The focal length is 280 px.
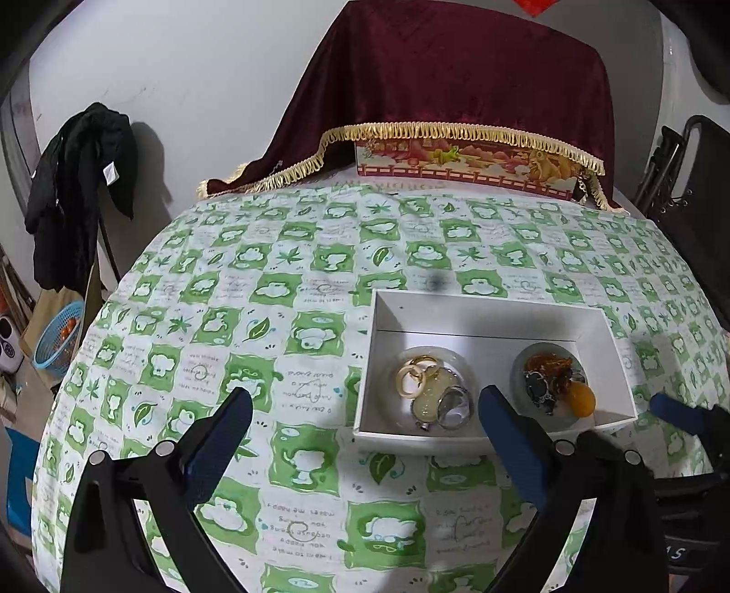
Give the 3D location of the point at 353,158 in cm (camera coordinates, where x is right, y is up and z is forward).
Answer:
(-2.3, 28.1, 46.3)

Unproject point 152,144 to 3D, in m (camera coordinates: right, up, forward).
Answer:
(-0.657, 0.510, 0.556)

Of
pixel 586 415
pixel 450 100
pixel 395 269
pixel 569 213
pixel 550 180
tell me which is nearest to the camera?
pixel 586 415

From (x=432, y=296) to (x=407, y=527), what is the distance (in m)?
0.14

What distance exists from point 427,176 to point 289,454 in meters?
0.44

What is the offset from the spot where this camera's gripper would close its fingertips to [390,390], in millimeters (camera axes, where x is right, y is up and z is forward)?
(16, -19, 52)

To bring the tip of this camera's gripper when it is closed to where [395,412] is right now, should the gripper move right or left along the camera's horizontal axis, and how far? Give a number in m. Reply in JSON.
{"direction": "right", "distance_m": 0.019}

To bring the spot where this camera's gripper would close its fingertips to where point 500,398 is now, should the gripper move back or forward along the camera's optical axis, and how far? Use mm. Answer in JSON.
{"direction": "back", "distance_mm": 35}

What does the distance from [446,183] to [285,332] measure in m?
0.36

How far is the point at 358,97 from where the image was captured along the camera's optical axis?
12.96 inches

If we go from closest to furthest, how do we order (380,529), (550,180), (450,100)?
(380,529)
(450,100)
(550,180)

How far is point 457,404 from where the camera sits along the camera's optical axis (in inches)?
6.29

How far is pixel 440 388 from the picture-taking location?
0.18 meters

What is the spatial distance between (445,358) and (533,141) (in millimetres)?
388

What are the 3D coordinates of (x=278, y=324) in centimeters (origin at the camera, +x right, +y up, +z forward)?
(-7.2, -1.1, 22.2)

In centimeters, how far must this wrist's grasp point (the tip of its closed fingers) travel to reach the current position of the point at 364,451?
5.7

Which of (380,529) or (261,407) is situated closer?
(380,529)

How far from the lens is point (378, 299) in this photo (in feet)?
0.62

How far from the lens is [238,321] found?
0.741 ft

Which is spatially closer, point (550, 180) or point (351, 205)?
point (351, 205)

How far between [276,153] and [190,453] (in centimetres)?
44.2

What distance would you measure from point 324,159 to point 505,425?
488mm

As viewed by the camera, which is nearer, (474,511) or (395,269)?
(474,511)

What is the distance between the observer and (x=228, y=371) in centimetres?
19.2

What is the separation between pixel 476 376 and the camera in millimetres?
187

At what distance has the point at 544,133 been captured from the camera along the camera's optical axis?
0.31 metres

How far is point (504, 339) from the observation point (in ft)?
0.67
